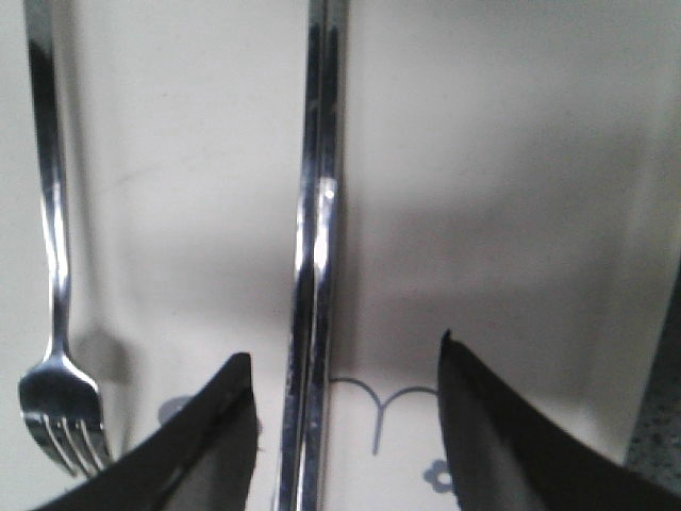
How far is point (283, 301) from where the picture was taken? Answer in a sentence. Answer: Looking through the camera, point (283, 301) is about 14.8cm away.
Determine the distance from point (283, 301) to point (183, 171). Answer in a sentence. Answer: The distance separating point (283, 301) and point (183, 171) is roughly 4.5cm.
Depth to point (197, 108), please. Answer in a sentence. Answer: From the lens, point (197, 108) is about 13.9cm away.
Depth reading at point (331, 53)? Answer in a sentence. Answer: Relative to the camera, point (331, 53) sits at a depth of 13.1cm.
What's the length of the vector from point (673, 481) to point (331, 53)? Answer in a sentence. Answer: The direct distance between point (673, 481) and point (331, 53) works out to 15.0cm.
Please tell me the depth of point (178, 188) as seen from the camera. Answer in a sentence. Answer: Measured from the camera, point (178, 188) is 14.4cm away.
